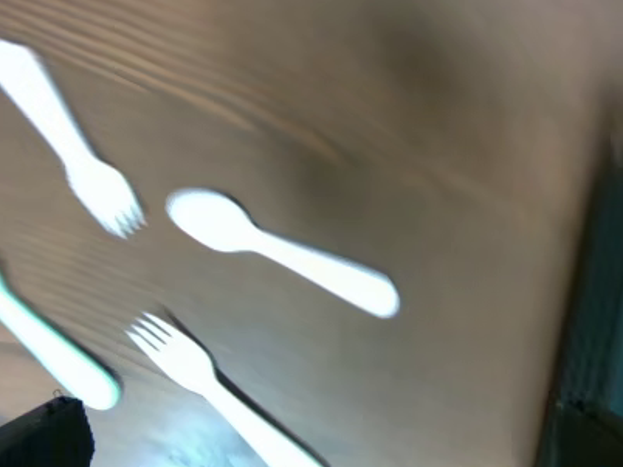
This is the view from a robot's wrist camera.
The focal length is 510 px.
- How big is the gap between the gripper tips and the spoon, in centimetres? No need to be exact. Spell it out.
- Twenty-five centimetres
